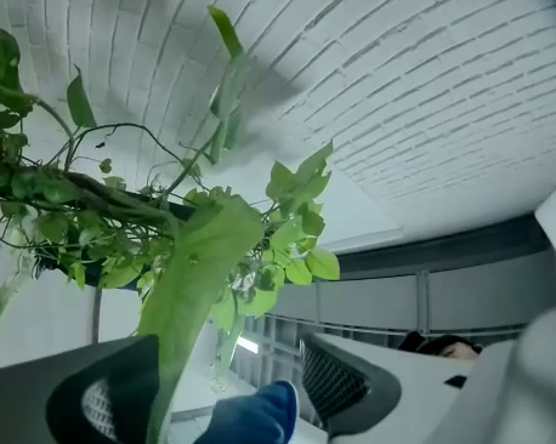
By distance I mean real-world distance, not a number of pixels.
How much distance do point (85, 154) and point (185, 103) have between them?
584 millimetres

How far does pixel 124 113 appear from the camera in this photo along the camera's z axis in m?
0.452

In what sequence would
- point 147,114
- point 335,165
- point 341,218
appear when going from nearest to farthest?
point 147,114
point 335,165
point 341,218

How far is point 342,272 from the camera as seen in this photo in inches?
100.85

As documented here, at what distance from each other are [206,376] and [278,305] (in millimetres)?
2118

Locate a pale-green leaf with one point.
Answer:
(192, 291)

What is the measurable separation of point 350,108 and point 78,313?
16.595 ft

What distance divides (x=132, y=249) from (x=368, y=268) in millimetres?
2550

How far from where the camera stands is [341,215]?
1330mm

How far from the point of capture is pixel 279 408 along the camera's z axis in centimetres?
11.5

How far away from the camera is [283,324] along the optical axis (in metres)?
3.102

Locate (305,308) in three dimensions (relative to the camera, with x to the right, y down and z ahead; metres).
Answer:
(0.443, 1.265, 2.563)

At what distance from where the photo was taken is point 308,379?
0.237 feet

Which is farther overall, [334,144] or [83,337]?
[83,337]

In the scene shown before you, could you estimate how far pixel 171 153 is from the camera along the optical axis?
67.3 centimetres

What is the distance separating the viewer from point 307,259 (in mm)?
756

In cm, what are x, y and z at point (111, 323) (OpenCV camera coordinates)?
(-352.9, 215.2, 252.0)

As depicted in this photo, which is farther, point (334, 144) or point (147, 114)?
point (334, 144)
